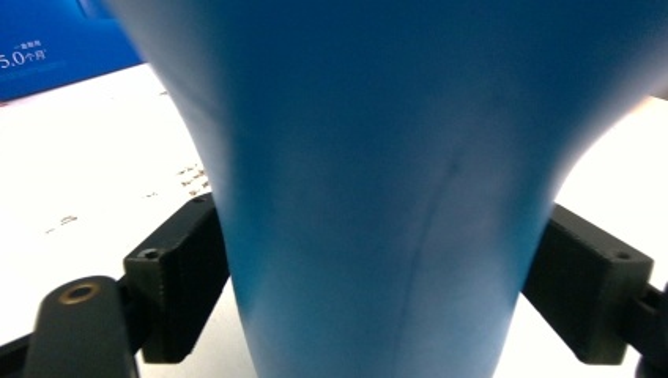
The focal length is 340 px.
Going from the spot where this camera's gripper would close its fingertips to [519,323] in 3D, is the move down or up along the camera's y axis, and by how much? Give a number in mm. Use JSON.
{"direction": "down", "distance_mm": 49}

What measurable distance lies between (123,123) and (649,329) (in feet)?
1.008

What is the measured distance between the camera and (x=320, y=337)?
0.210 feet

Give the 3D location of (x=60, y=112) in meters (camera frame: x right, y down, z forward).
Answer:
(-0.224, -0.062, 0.278)

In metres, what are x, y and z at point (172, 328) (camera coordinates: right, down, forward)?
(-0.031, 0.027, 0.067)

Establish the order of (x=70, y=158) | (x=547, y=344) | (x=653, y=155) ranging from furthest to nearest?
1. (x=70, y=158)
2. (x=653, y=155)
3. (x=547, y=344)

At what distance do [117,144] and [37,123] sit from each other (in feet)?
0.276

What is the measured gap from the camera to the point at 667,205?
0.587ft

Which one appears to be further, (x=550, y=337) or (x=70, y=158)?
(x=70, y=158)

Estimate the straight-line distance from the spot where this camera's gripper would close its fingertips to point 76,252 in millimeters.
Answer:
156

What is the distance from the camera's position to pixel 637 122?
0.768 feet

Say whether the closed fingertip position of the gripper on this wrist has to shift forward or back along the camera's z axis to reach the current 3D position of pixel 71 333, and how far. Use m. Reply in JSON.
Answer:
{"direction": "back", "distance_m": 0.062}

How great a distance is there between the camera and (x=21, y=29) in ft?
0.901

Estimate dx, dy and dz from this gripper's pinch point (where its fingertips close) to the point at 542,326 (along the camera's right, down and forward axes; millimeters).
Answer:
(76, 50, 25)

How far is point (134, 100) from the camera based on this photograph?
29.0 cm

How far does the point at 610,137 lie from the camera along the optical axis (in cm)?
22.4

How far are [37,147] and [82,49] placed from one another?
0.377 feet

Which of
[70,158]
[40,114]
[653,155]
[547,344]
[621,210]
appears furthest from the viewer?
[40,114]

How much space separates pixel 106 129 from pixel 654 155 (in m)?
0.373

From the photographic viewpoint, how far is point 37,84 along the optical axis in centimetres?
29.8

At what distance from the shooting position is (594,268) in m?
0.066

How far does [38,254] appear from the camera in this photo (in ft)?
0.573

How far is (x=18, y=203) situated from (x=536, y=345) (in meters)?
0.280

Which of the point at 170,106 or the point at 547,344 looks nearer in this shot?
the point at 547,344

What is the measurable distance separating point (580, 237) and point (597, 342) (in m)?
0.020

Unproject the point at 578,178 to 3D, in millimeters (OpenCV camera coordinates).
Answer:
(143, -6, 198)

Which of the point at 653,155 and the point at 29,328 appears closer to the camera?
the point at 29,328
